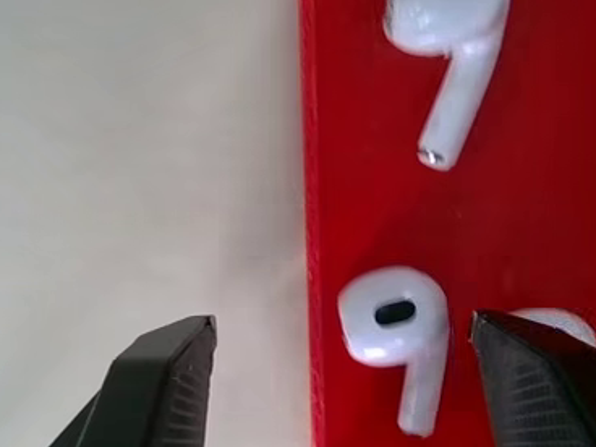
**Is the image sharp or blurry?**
Slightly blurry

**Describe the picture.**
White earbuds lie on a flat red surface beside a pale surface, with two dark gripper fingers reaching in from the bottom.

**From this vantage point, how far off is the earbud at [391, 321], in inches? Round it. Say it as you would aloud.**
five inches

**does the spot at pixel [457, 29] sit closer to the lens than the spot at pixel [166, 206] does**
yep

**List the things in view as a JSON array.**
["white earbuds", "red surface", "pale surface", "dark gripper fingers"]

**Please estimate how far the spot at pixel [457, 29] lies from the spot at pixel [67, 444]. Report lengths in inches. Round it. Say it as you would aloud.**
three inches

